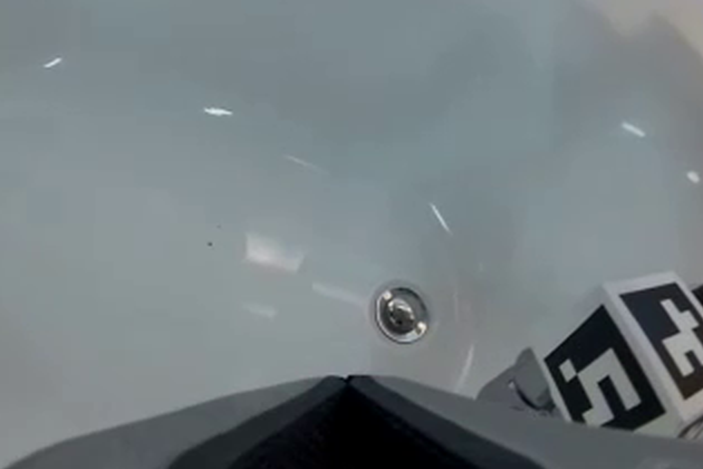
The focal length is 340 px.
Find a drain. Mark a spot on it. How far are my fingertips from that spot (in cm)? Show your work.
Where the fingertips would meet: pixel (372, 371), depth ≈ 11.0 cm
Drain: pixel (402, 311), depth ≈ 41.5 cm
Ahead = object depth - fingertip depth = 41.5 - 11.0 = 30.5 cm
Right of the fingertips ≈ 6.0 cm
Down from the fingertips ≈ 6.7 cm
Distance = √(ahead² + right² + down²) = √(30.5² + 6.0² + 6.7²) = 31.8 cm
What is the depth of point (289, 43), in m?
0.333
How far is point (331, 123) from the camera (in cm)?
37.4
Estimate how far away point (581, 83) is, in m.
0.325
